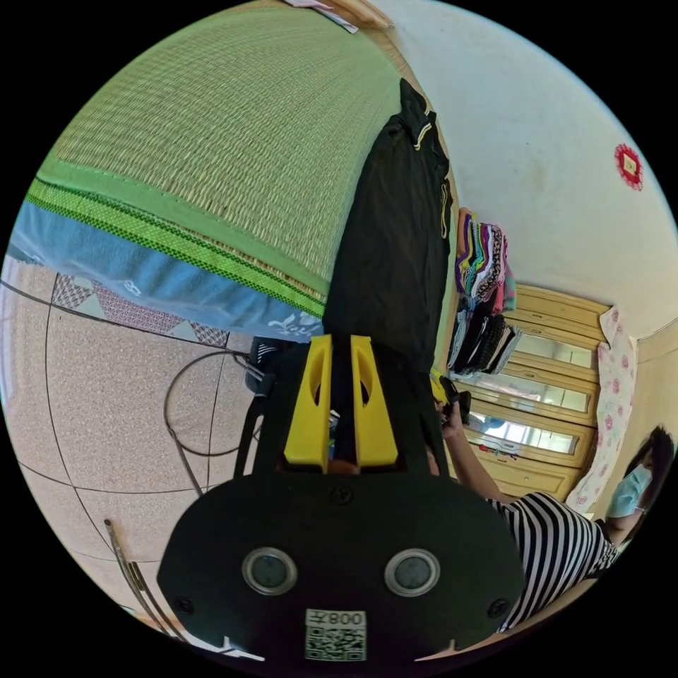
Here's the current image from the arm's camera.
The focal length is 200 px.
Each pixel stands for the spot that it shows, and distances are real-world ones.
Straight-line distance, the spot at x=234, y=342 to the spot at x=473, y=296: 1216 mm.
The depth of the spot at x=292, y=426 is 70 mm.
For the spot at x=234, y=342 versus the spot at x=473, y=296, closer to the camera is the spot at x=234, y=342.
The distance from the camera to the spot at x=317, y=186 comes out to 127 mm.
